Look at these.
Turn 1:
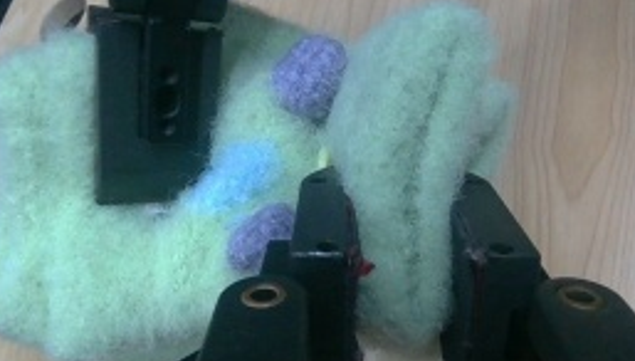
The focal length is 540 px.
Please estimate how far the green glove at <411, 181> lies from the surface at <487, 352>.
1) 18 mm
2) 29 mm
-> 2
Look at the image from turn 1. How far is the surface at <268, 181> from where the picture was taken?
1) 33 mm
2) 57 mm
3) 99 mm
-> 3
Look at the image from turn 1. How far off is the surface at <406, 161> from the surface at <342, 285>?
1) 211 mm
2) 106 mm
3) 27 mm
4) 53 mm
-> 3
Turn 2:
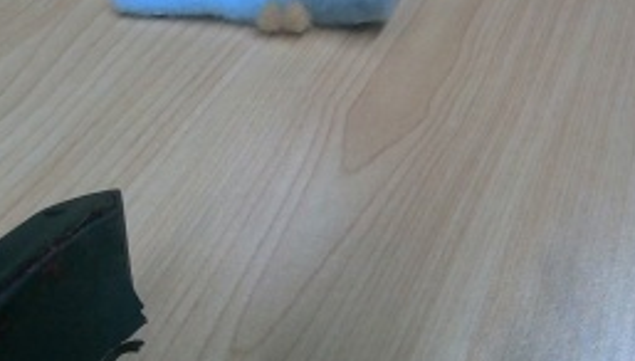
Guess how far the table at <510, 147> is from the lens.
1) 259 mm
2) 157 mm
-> 2
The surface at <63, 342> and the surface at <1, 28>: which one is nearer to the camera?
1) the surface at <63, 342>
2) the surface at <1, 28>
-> 1
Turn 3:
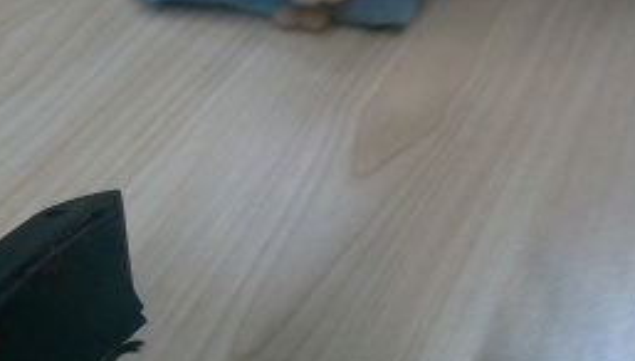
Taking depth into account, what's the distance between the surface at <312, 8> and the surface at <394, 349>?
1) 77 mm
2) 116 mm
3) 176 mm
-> 2
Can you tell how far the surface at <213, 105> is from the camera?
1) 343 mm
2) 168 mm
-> 2
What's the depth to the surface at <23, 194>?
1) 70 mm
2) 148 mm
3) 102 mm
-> 2
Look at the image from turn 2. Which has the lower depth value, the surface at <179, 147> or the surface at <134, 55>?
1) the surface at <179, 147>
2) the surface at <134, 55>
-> 1
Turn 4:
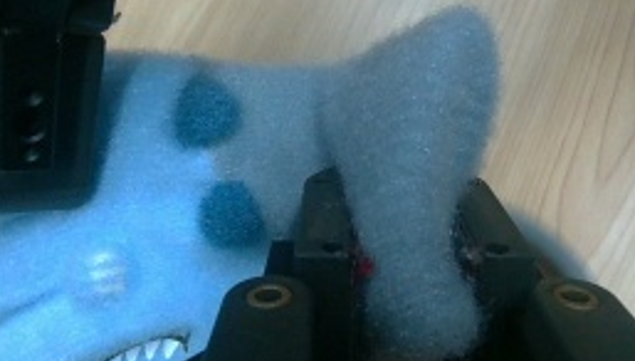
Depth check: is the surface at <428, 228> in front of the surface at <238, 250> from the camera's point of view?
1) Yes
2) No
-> 1
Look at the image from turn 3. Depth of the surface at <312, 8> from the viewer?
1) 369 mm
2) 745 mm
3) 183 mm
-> 3
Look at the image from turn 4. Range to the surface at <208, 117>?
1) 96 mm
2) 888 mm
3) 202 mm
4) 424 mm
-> 1
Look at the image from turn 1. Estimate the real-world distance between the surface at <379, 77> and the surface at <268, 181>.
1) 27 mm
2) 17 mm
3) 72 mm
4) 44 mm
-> 1
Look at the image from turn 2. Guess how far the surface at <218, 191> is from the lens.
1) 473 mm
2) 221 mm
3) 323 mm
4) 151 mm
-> 4
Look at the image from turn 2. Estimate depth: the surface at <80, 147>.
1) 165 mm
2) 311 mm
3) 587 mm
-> 1
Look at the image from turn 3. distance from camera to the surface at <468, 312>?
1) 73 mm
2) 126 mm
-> 2
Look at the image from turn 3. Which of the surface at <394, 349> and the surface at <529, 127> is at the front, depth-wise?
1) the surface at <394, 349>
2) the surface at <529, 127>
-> 1
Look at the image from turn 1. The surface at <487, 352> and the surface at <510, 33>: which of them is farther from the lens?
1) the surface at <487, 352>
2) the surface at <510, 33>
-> 2
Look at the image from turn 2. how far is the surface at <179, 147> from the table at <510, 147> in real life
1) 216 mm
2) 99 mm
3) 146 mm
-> 2
